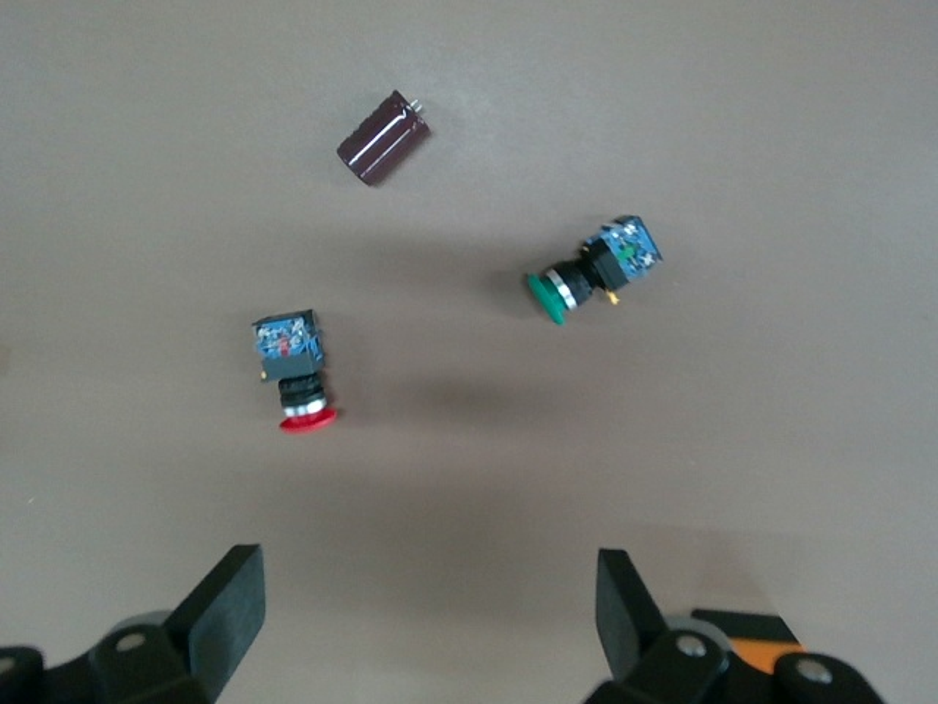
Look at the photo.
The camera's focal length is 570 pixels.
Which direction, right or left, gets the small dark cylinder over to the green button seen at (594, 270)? Right.
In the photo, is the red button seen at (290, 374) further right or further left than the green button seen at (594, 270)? Left.
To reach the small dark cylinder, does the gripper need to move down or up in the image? Up.
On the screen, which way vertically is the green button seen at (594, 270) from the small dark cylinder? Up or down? Down.
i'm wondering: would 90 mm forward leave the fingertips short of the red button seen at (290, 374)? Yes.
